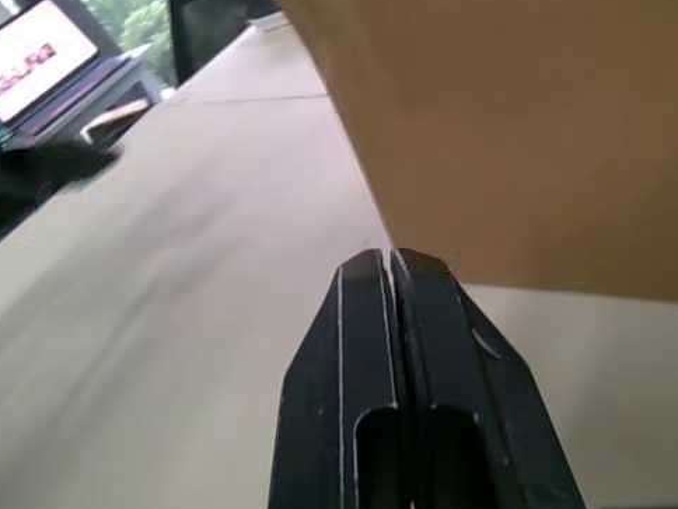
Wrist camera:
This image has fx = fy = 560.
Seen from the camera, pixel (314,397) lies at a depth of 2.6 in.
From the camera's viewpoint, the farther of pixel (60,473) and pixel (84,278) is pixel (84,278).
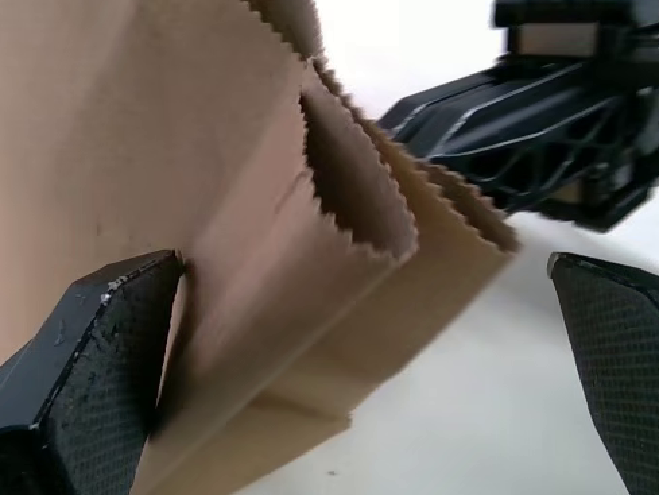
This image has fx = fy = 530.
Seen from the camera, pixel (311,302) lies at a depth of 2.6 in.
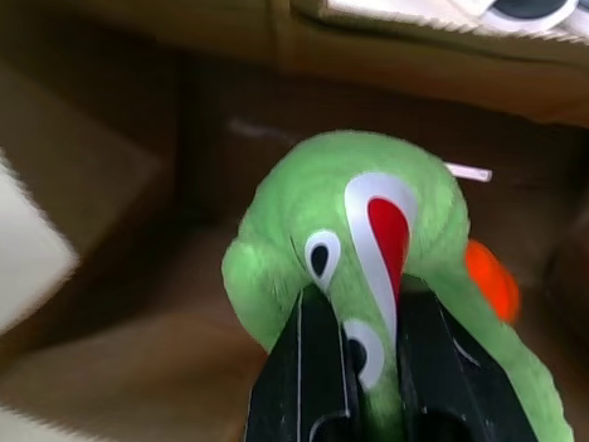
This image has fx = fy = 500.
Seen from the camera, pixel (384,418) lies at a depth of 2.5 in.
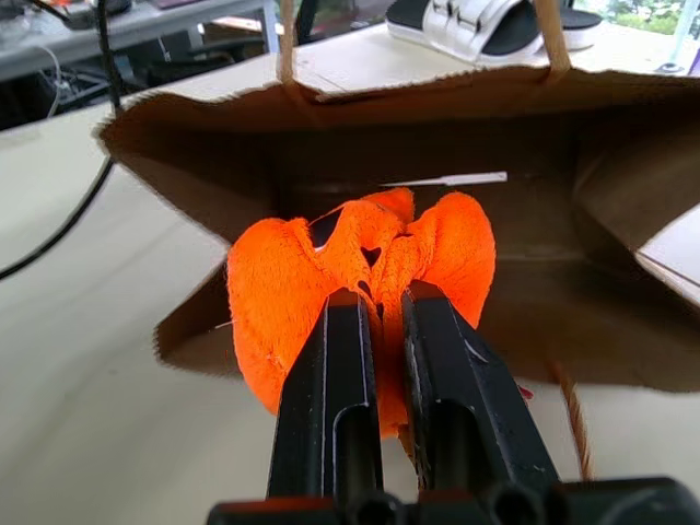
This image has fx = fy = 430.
Seen from the camera, pixel (256,392) lies at a depth of 4.3 in.
